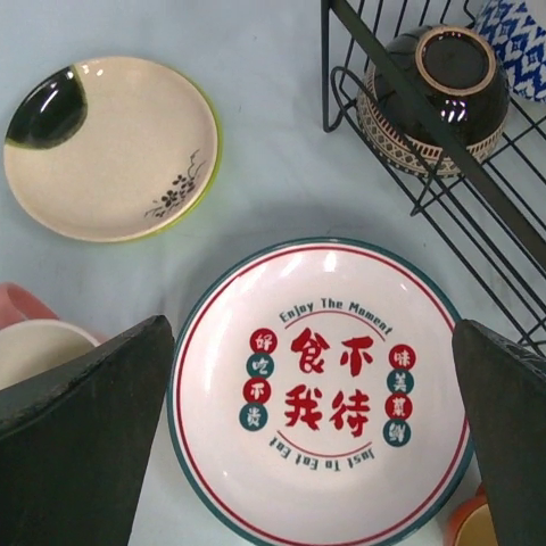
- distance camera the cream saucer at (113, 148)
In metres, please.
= 0.373
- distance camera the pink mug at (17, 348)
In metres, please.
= 0.261
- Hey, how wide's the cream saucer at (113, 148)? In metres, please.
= 0.155
